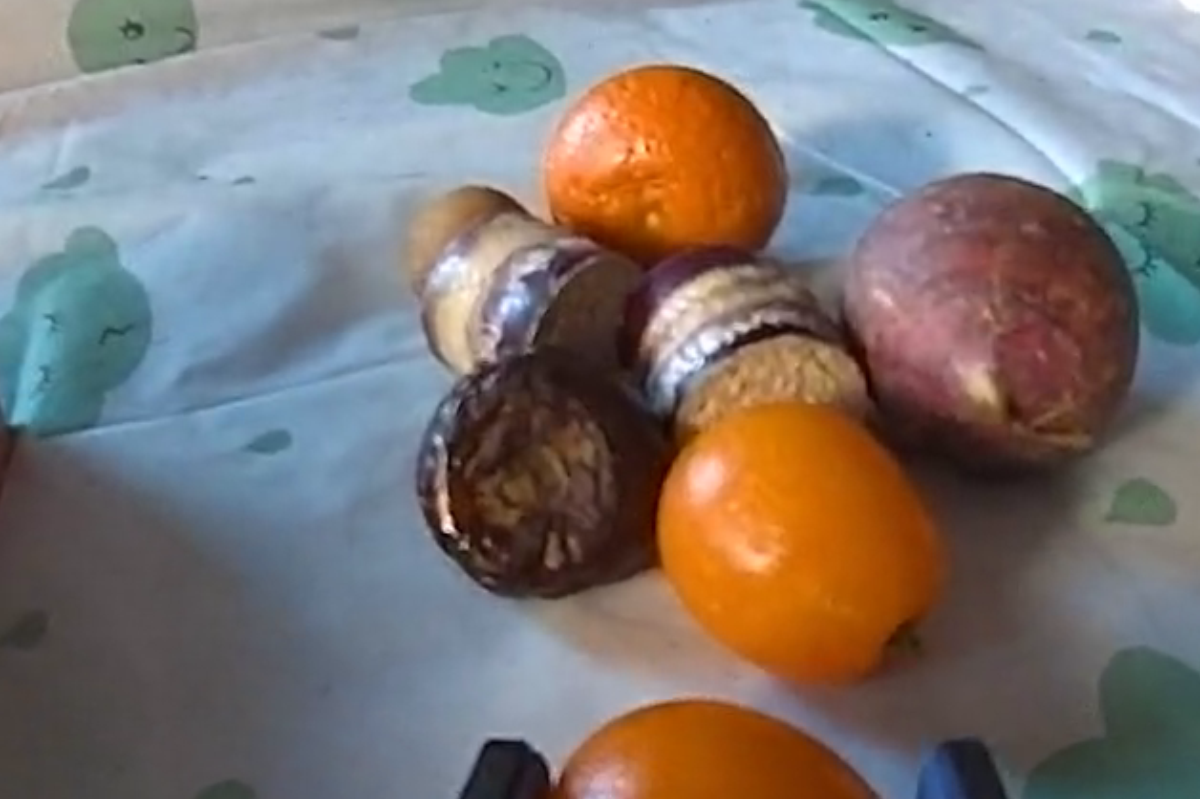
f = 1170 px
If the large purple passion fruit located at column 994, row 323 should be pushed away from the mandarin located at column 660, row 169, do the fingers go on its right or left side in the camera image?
left
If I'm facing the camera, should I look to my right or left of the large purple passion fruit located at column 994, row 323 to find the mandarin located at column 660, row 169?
right
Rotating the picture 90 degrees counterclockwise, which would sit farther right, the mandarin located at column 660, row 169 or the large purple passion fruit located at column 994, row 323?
the large purple passion fruit
